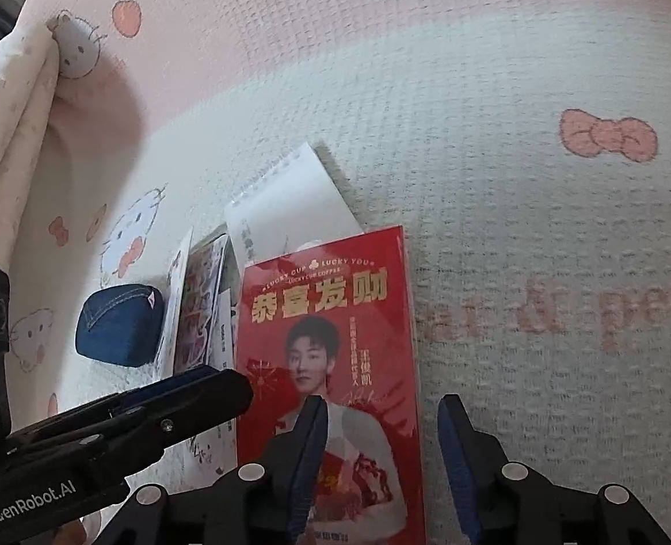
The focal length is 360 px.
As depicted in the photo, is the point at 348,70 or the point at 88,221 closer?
the point at 348,70

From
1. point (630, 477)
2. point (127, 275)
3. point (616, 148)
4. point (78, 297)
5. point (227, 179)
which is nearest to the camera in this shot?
point (630, 477)

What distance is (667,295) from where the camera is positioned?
0.311 ft

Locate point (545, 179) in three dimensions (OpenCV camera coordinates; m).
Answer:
(0.098, -0.048, 0.144)

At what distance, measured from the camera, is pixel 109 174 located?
51.0cm

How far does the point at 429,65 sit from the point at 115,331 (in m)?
0.301

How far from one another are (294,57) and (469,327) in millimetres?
310

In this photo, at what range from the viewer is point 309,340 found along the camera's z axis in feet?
0.543

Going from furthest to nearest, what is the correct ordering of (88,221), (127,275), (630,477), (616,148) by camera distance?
1. (88,221)
2. (127,275)
3. (616,148)
4. (630,477)

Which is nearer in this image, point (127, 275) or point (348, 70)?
point (348, 70)

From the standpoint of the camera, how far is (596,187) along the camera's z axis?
0.422 feet

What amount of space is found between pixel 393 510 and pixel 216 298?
167 mm

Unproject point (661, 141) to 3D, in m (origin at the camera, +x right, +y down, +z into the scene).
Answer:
(0.164, -0.077, 0.115)

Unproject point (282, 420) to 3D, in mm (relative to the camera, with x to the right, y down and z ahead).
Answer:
(-27, 70, 156)

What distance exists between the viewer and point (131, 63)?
0.399m

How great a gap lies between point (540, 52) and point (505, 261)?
16.4cm

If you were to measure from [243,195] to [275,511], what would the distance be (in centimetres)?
22.3

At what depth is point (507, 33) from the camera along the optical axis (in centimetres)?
19.6

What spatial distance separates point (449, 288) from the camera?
148 millimetres

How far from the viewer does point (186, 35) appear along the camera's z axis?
1.108ft

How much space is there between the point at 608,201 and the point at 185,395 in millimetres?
204

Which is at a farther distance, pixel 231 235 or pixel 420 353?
pixel 231 235

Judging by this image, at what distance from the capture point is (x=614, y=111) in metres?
0.135
